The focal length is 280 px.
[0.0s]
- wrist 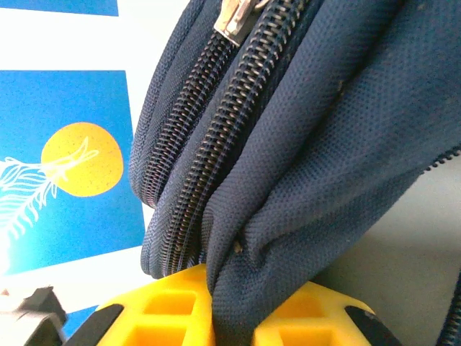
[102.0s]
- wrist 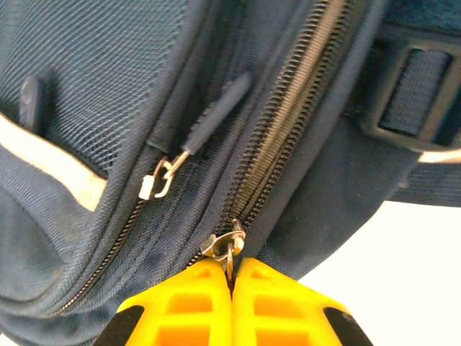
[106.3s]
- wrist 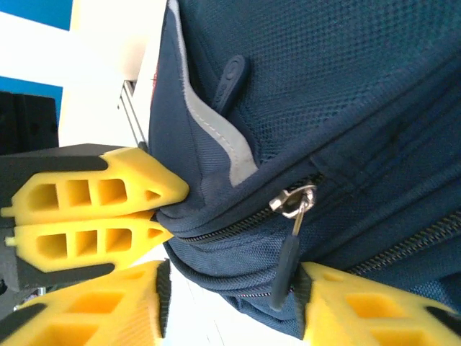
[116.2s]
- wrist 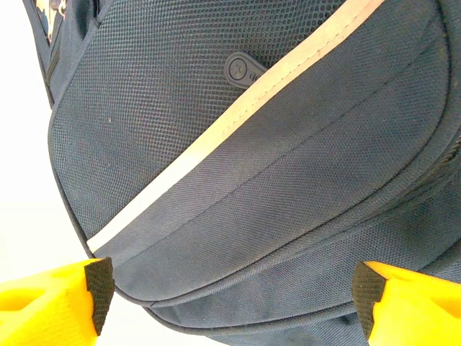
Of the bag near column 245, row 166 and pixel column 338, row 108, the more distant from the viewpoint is the bag near column 245, row 166.
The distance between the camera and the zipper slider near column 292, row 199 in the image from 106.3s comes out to 0.087 m.
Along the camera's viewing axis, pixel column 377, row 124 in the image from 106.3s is 0.074 m out.
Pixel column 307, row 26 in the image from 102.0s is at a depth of 0.072 m.
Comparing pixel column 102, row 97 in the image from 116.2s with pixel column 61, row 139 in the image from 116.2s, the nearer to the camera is pixel column 102, row 97 in the image from 116.2s.
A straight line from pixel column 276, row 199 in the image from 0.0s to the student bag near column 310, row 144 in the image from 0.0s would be 0.014 m long.
